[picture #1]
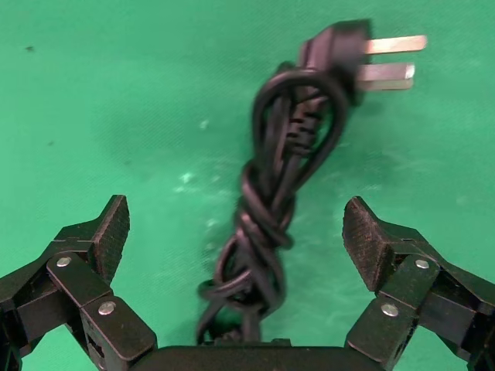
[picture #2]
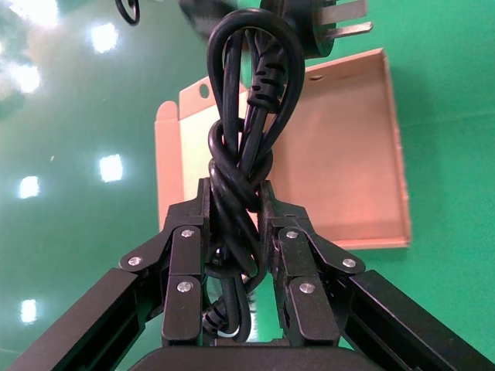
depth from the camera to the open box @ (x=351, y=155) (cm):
46.4
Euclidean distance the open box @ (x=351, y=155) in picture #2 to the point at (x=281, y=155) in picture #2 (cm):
9.7
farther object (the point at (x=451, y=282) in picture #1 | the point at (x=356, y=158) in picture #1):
point at (x=356, y=158) in picture #1
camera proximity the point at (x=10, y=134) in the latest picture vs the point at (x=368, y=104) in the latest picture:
point at (x=368, y=104) in the latest picture
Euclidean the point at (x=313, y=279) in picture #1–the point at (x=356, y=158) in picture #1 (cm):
7.5
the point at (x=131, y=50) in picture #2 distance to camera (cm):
62.8
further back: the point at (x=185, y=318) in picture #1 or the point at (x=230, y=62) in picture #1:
point at (x=185, y=318) in picture #1
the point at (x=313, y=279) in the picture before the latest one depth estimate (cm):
20.3
